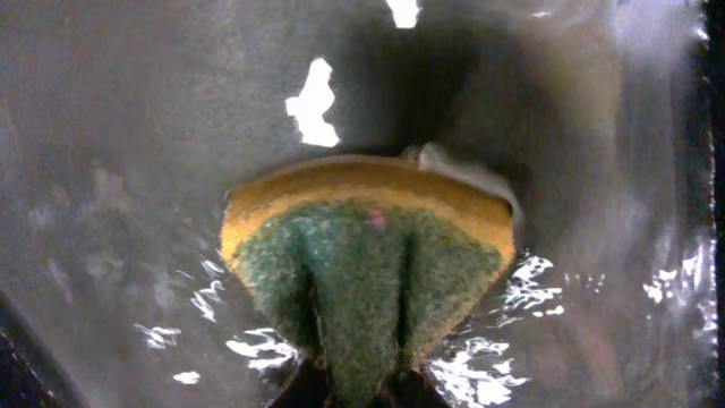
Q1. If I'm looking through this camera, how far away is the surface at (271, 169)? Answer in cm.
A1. Depth: 8.3 centimeters.

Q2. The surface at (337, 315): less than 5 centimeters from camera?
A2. No

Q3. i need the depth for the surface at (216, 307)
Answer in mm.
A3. 99 millimeters or so.

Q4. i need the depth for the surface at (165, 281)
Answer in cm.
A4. Its depth is about 9.7 centimeters.

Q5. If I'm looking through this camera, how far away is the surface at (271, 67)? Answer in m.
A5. 0.076 meters from the camera.

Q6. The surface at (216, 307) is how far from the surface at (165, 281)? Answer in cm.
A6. Roughly 1.5 centimeters in a straight line.

